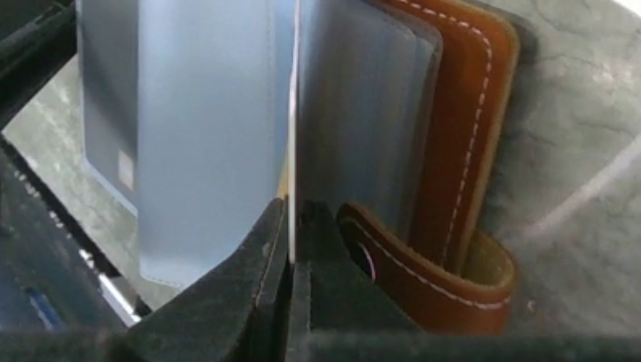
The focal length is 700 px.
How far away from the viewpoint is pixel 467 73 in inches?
4.62

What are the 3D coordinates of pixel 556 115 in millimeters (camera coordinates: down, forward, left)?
(-11, 115, -39)

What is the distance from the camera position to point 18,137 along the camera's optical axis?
1.036ft

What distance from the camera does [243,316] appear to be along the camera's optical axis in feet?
0.28

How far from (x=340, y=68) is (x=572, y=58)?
4.3cm

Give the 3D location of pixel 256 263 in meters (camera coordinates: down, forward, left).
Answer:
(0.012, 0.105, 0.009)

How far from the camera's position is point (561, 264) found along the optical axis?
124 mm

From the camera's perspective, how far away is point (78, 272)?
0.30 meters

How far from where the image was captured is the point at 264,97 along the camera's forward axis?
14.5cm

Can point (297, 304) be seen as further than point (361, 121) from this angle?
No

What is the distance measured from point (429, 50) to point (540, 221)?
3.6 cm

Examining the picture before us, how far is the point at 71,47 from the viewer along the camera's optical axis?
217 mm

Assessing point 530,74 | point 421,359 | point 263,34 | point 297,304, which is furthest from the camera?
point 263,34

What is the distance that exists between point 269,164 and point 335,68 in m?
0.03

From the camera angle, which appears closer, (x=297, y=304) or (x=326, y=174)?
(x=297, y=304)

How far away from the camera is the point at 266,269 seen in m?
0.10
